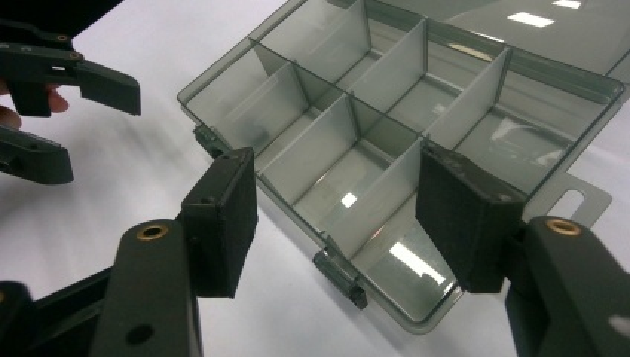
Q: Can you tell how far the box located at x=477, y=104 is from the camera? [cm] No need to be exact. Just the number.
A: 17
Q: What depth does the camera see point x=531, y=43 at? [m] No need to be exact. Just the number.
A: 0.20
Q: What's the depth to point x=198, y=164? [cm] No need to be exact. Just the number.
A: 23
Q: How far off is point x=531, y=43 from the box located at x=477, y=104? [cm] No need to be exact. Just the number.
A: 8
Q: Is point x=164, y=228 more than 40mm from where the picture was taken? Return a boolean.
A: True
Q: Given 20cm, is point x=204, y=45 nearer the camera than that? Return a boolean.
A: False
